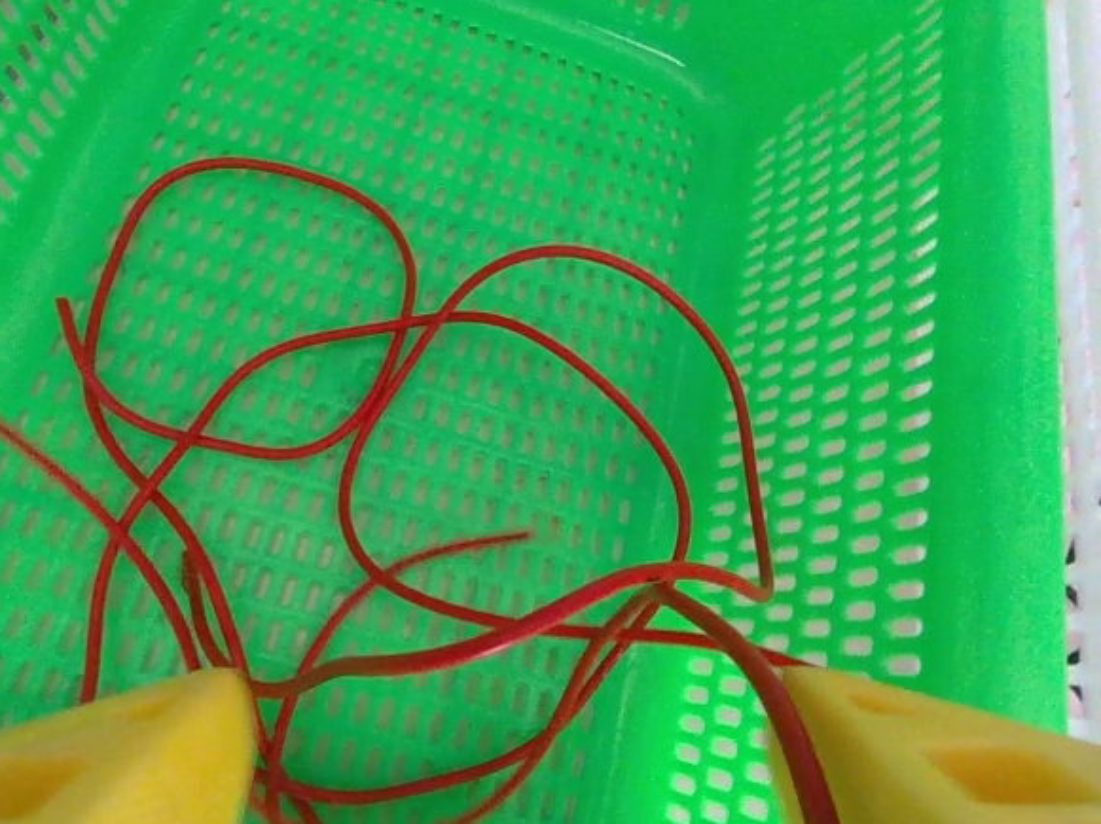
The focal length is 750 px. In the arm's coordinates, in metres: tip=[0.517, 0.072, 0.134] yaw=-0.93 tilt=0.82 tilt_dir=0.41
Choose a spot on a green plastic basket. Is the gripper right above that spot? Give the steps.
Green plastic basket: at (817, 152)
Spot straight below the gripper: (413, 704)
Gap right in the image ≈ 0.111 m
Gap up in the image ≈ 0.153 m
Image right, in the arm's axes = (cos(yaw), sin(yaw)) = (cos(-0.93), sin(-0.93)) = (0.598, -0.802)
Image up, in the arm's axes = (-sin(yaw), cos(yaw)) = (0.802, 0.598)
Move = gap right × image right + gap up × image up = 0.111 × (0.598, -0.802) + 0.153 × (0.802, 0.598) = (0.189, 0.002) m
Target = tip + move = (0.517, 0.072) + (0.189, 0.002) = (0.706, 0.074) m
Length of the move = √(0.189² + 0.002²) = 0.189 m
Lined up (within 0.02 m)? 0.189 ≥ 0.02, so no
